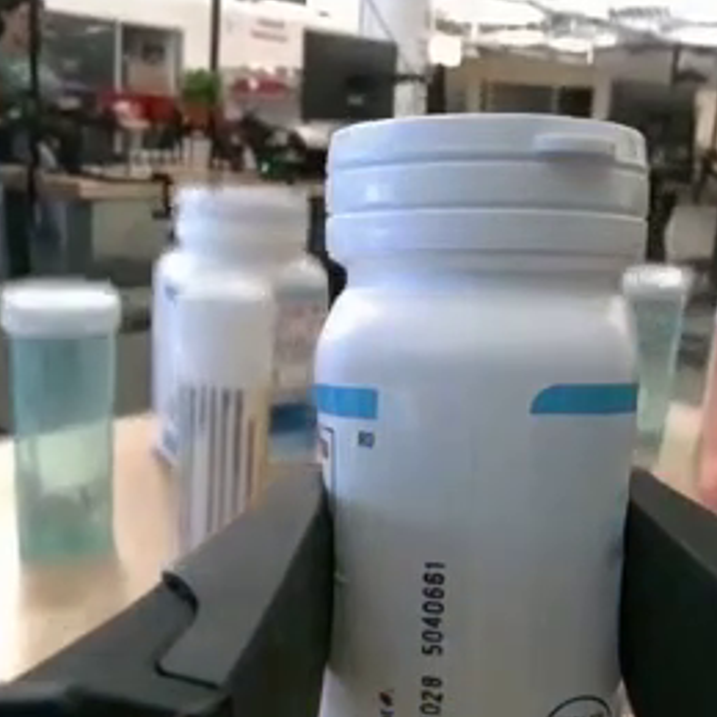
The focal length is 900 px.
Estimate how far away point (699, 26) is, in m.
5.213
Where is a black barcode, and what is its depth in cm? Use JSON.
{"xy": [224, 401], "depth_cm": 24.3}
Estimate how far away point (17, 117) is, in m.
3.209
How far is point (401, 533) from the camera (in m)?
0.089
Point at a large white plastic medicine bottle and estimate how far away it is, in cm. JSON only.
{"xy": [475, 475], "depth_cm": 8.7}
